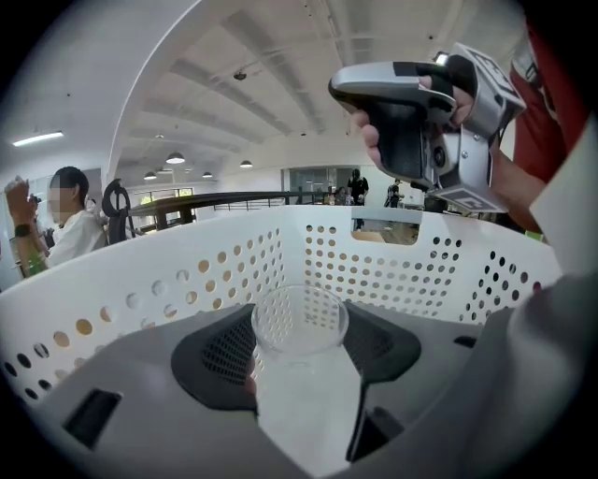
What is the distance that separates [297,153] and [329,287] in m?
7.06

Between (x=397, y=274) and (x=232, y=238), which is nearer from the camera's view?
(x=232, y=238)

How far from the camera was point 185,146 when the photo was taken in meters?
4.48

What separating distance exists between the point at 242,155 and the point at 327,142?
4348mm

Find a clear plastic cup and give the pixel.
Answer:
(299, 323)

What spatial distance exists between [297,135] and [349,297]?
7.34 metres

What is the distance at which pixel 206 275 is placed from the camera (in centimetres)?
10.2

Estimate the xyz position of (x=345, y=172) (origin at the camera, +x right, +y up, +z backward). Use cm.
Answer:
(224.0, 295.9, -617.5)

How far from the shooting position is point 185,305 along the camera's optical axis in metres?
0.08

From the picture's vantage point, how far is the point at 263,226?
0.17 meters

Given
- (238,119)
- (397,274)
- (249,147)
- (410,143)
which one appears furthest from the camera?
(249,147)

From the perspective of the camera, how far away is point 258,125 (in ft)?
15.71

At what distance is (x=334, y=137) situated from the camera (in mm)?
5464

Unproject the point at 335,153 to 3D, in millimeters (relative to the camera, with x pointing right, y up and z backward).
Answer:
(1702, 3644, -5705)

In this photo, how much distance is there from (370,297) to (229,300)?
7.37 inches

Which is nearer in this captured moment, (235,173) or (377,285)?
(377,285)

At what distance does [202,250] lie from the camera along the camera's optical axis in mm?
99

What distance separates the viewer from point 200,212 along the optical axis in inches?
261.88
